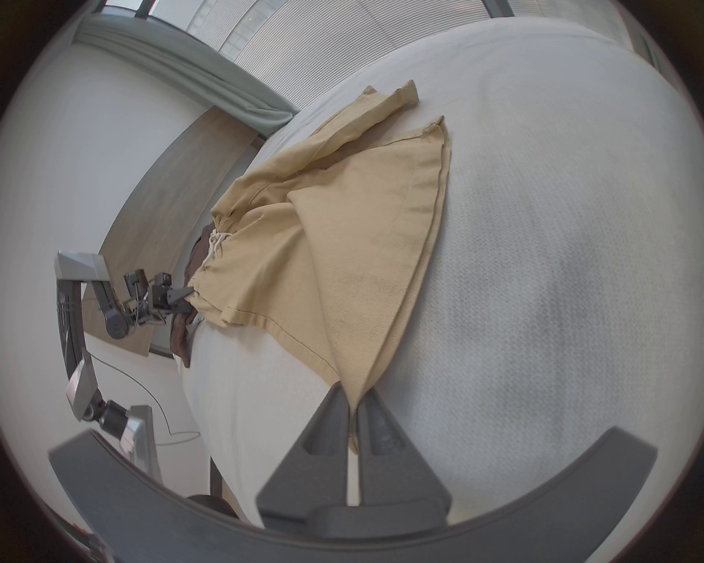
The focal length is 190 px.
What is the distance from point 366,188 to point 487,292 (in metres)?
0.12

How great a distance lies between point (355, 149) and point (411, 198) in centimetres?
12.5

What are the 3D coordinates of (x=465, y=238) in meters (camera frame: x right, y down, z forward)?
(0.059, -0.023, 0.087)

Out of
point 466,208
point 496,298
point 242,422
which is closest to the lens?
point 496,298

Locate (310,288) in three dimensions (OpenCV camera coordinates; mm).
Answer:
(-32, 5, 149)

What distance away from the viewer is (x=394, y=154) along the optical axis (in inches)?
5.51

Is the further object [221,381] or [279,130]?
[279,130]

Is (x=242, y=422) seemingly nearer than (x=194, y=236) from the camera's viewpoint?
Yes

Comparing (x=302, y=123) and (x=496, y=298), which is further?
(x=302, y=123)

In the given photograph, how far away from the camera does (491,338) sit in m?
0.07

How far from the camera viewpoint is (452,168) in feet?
0.35

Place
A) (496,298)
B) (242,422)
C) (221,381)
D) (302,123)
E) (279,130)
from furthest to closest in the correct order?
(279,130) > (302,123) > (221,381) > (242,422) > (496,298)

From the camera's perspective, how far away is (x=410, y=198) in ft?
0.37

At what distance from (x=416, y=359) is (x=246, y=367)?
0.575 feet

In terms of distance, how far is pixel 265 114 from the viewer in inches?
34.12

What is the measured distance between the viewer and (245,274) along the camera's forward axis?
8.81 inches

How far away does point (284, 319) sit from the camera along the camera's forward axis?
15.5cm

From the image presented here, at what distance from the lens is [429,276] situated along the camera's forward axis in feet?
0.30

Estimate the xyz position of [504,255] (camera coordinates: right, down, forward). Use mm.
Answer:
(71, -13, 73)

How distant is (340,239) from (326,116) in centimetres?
46.9

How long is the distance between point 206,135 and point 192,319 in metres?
1.17

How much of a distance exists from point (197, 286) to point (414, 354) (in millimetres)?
371

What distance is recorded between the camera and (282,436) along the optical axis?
0.369 ft
